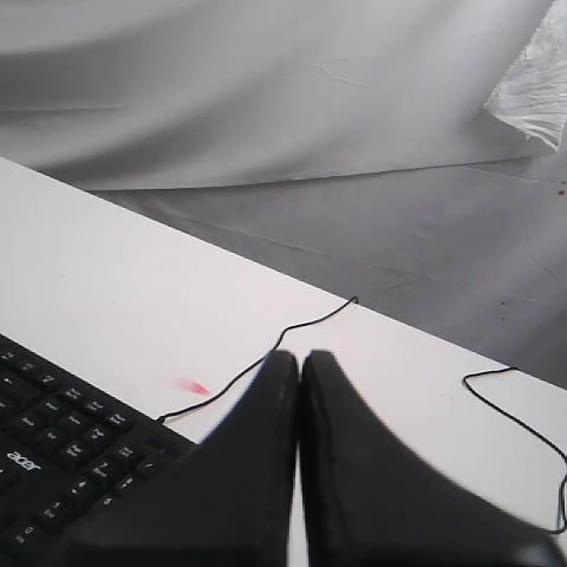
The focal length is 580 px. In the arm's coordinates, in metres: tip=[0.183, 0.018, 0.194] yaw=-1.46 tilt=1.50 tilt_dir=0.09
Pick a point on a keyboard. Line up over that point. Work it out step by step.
Keyboard: pixel (26, 449)
Where the gripper would land: below the image
Offset right in the image ≈ -0.109 m
Offset up in the image ≈ 0.176 m
Image right, in the arm's axes = (cos(yaw), sin(yaw)) = (cos(-1.46), sin(-1.46)) = (0.111, -0.994)
Image up, in the arm's axes = (-sin(yaw), cos(yaw)) = (0.994, 0.111)
Move = offset right × image right + offset up × image up = -0.109 × (0.111, -0.994) + 0.176 × (0.994, 0.111) = (0.163, 0.128) m
New position = tip + move = (0.183, 0.018) + (0.163, 0.128) = (0.346, 0.146) m
Length of the move = √(0.163² + 0.128²) = 0.207 m
Lined up before moving (within 0.02 m)? 0.207 ≥ 0.02, so no
